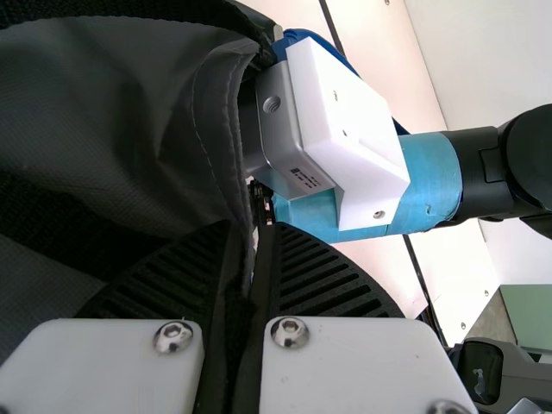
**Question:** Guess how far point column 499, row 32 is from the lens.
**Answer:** 0.641 m

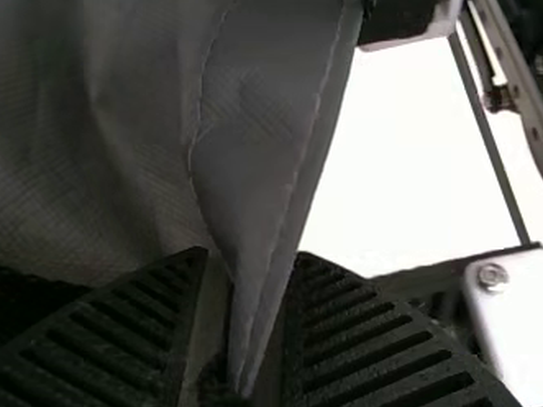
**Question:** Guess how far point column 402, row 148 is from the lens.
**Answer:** 0.495 m

